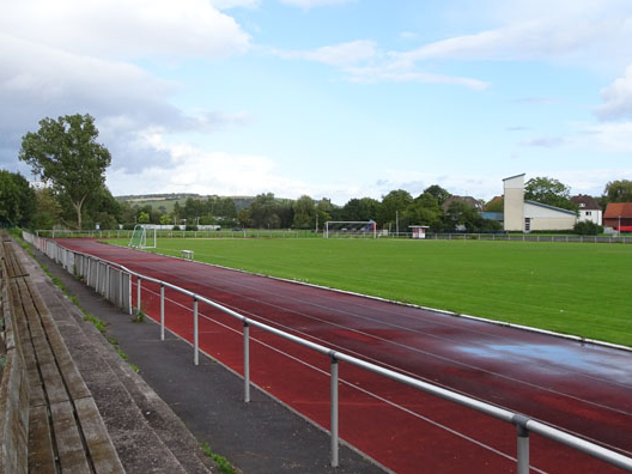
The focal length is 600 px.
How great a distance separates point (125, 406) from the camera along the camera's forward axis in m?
4.55

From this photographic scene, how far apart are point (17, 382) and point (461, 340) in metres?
8.41

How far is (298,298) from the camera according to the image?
15.5m

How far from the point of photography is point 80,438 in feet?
10.9

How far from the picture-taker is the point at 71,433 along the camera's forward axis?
3.38m

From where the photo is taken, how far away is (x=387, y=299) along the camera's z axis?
15332mm

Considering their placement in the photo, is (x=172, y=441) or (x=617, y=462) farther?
(x=172, y=441)

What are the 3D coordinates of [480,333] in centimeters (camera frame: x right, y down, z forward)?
(299, 177, 1141)

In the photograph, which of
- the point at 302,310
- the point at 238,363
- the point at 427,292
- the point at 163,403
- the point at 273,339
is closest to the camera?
the point at 163,403

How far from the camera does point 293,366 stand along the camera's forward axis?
8.39 meters

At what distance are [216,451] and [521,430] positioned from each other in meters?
2.67

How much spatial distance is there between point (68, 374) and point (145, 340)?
16.6 ft

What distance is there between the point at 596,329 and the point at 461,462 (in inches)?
324

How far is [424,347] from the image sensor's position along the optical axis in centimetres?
997

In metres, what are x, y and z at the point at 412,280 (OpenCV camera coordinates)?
(3.34, 1.54, 21.53)

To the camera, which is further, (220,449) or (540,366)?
(540,366)

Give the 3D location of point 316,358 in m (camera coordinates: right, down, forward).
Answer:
(-0.01, 1.81, 8.96)

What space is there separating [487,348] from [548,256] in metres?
30.7

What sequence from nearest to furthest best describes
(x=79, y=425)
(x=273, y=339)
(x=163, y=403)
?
(x=79, y=425), (x=163, y=403), (x=273, y=339)

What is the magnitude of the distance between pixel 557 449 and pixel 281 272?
60.2 feet

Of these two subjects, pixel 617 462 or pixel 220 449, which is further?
pixel 220 449

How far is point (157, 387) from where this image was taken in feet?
22.3

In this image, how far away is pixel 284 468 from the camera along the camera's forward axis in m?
4.62
